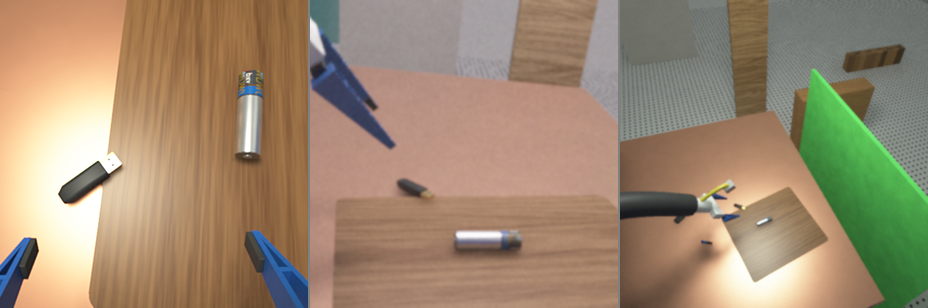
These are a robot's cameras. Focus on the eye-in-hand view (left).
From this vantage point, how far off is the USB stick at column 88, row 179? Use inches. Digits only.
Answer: 9.1
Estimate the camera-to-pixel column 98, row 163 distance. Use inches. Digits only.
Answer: 9.3
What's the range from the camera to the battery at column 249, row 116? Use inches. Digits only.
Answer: 9.3
